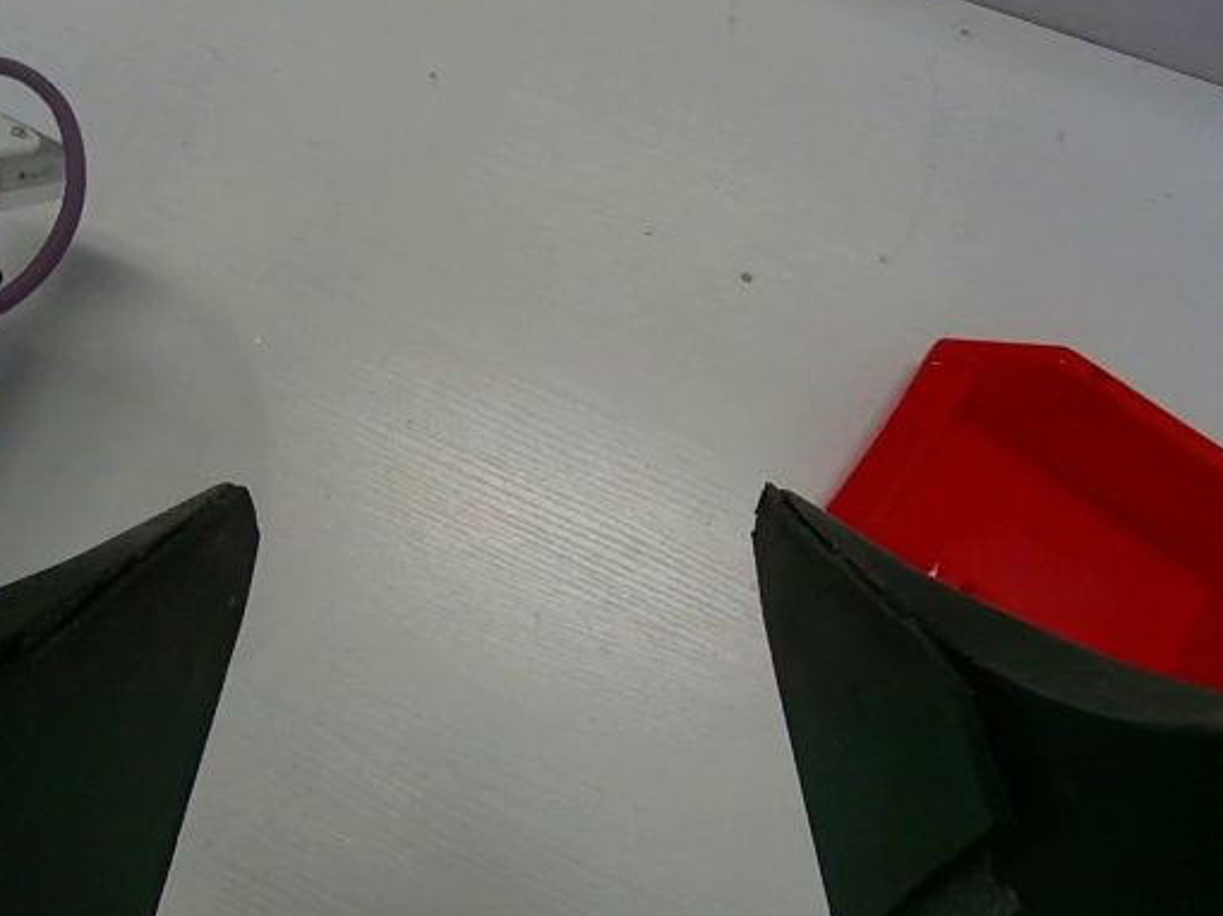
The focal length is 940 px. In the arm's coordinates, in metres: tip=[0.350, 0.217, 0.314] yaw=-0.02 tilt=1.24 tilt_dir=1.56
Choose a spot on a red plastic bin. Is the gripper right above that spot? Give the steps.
Red plastic bin: at (1025, 475)
Where the gripper would land: (537, 668)
Gap right in the picture ≈ 0.235 m
Gap up in the picture ≈ 0.091 m
Picture right, in the arm's axes = (cos(yaw), sin(yaw)) = (cos(-0.02), sin(-0.02)) = (1.000, -0.020)
Picture up, in the arm's axes = (-sin(yaw), cos(yaw)) = (0.020, 1.000)
Move = gap right × picture right + gap up × picture up = 0.235 × (1.000, -0.020) + 0.091 × (0.020, 1.000) = (0.237, 0.086) m
Goal = tip + move = (0.350, 0.217) + (0.237, 0.086) = (0.587, 0.303) m
Length of the move = √(0.237² + 0.086²) = 0.252 m
Lined up (within 0.02 m)? 0.252 ≥ 0.02, so no
